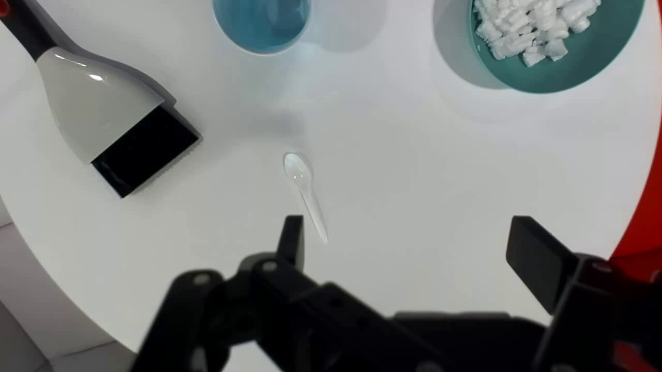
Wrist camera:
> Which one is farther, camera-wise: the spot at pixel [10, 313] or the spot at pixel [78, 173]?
The spot at pixel [10, 313]
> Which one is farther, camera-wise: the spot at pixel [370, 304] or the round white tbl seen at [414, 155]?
The spot at pixel [370, 304]
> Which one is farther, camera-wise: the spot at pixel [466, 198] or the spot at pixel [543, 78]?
The spot at pixel [466, 198]
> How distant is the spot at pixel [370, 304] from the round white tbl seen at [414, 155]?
25.6 centimetres
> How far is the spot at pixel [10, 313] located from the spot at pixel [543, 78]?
143.8 centimetres
